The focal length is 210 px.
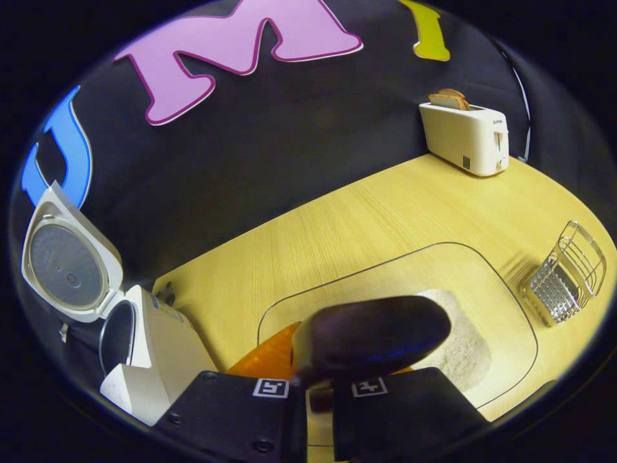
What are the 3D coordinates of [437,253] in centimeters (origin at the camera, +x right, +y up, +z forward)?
(19.4, -3.7, 26.6)

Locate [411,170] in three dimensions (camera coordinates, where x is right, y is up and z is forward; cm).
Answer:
(25.1, 17.2, 44.0)

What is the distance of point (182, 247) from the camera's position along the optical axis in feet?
1.49

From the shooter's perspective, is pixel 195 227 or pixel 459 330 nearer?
pixel 459 330

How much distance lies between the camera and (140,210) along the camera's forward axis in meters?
0.32

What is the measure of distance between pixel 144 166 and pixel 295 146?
0.28 metres

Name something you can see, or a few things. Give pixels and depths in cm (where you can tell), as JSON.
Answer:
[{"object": "clear glass dish", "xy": [378, 283]}, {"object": "white toaster", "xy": [464, 138], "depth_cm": 29.5}, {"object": "wire chopstick holder", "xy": [567, 273]}, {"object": "cooker", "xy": [149, 354]}, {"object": "dark wooden spoon", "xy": [374, 334]}, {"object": "wooden table", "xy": [348, 218], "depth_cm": 40.3}]

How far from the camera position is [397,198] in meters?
0.39

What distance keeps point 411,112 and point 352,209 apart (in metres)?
0.30

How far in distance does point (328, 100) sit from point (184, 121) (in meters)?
0.24

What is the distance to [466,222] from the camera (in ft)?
0.91

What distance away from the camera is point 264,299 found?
1.109 feet

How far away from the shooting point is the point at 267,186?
0.40 meters

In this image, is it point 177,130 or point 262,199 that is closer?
point 177,130

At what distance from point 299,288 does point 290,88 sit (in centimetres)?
37.0

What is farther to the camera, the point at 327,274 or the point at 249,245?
the point at 249,245

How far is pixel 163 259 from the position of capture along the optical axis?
475 millimetres

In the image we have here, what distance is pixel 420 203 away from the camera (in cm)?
35.3
